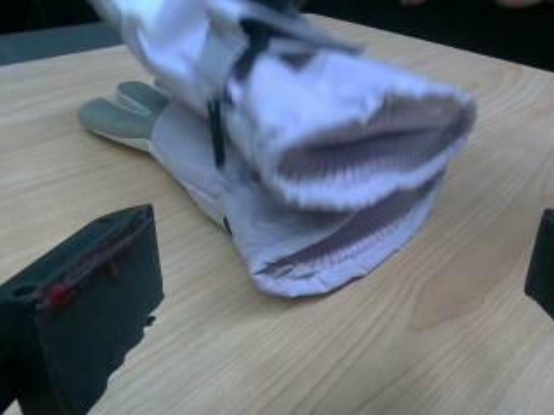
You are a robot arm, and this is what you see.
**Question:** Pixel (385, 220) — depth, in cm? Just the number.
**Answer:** 17.6

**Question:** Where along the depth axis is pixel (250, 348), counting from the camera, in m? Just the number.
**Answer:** 0.141

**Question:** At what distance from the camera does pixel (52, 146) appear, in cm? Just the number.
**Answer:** 27.3

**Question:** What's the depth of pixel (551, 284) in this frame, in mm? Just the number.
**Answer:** 77

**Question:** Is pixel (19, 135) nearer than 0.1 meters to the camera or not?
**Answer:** No

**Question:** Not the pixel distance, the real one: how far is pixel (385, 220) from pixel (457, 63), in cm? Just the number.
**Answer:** 31.5

